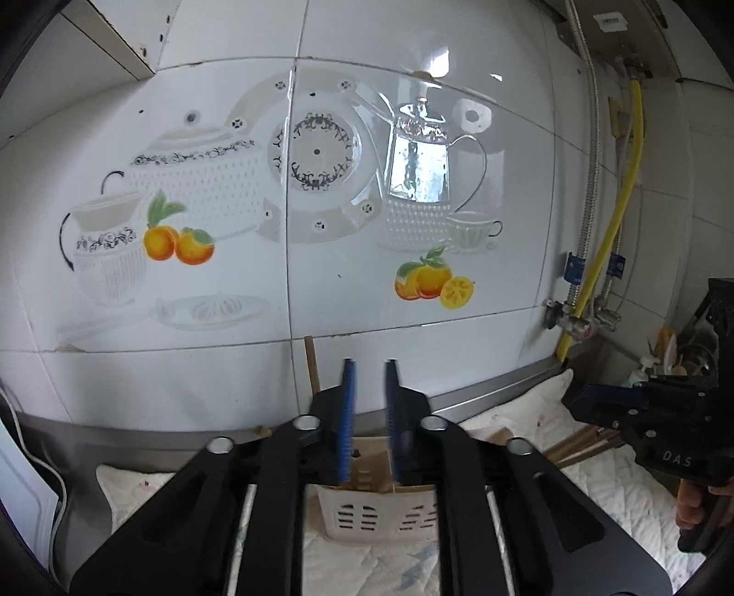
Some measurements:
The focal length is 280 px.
Euclidean distance pixel (323, 156) to the holder at pixel (380, 513) (millimeters): 309
Euclidean distance pixel (292, 511) to pixel (536, 241) (millimeters): 380
Euclidean distance pixel (240, 139) to pixel (557, 97) (millimeters): 404
Euclidean distance pixel (174, 330) to pixel (329, 435) (millimeters): 207
depth to pixel (292, 511) (millimeters): 47
the holder at pixel (380, 513) depth (millimeters): 198
farther from viewpoint pixel (329, 435) vs pixel (323, 156): pixel (323, 156)
